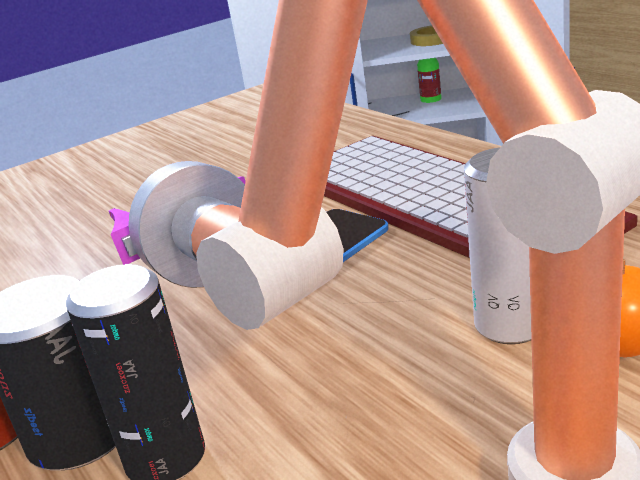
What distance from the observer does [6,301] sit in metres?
0.49

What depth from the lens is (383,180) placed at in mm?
804

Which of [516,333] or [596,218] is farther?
[516,333]

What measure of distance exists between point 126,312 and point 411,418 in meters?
0.20

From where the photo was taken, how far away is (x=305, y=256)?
15.35 inches

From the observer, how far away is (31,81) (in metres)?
4.47

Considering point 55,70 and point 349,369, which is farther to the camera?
point 55,70

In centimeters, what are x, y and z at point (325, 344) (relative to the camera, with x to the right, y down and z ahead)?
(0.4, 8.0, 58.8)

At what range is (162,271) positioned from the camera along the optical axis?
1.630ft

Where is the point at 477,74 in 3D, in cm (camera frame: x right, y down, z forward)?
(6.6, -6.9, 32.3)

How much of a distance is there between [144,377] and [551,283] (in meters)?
0.23

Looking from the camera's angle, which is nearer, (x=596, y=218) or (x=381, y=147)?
(x=596, y=218)

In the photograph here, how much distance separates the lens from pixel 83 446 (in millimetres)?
497

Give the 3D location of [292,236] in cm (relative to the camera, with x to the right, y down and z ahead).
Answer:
(-1.4, -0.2, 38.3)

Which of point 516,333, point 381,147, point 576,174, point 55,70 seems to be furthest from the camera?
point 55,70

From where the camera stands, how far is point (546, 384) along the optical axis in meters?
0.37

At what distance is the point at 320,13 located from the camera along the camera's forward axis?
342 millimetres

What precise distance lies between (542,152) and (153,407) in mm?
270

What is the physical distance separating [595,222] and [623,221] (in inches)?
1.56

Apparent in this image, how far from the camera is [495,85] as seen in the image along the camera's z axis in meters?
0.32

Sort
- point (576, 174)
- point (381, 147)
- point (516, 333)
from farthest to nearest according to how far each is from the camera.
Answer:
point (381, 147)
point (516, 333)
point (576, 174)

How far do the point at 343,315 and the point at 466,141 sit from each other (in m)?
0.37

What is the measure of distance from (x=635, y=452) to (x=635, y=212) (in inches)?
13.70
